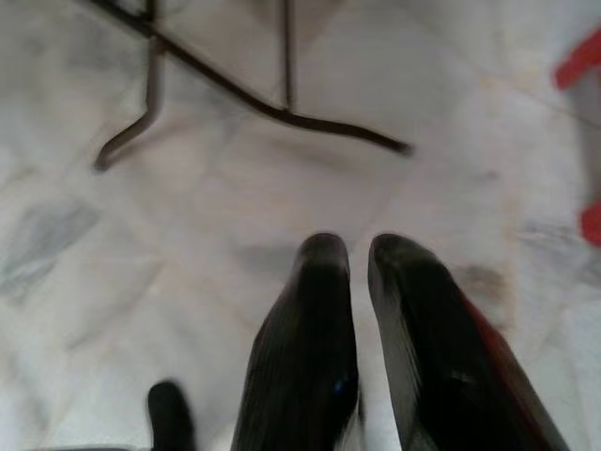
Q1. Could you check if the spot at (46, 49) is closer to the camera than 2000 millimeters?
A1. yes

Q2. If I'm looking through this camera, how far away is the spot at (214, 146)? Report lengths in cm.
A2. 81.9 centimeters

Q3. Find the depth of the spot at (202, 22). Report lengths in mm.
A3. 874 millimeters

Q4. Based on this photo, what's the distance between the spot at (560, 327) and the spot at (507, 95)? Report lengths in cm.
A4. 48.1 centimeters

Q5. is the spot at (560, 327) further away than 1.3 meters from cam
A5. no

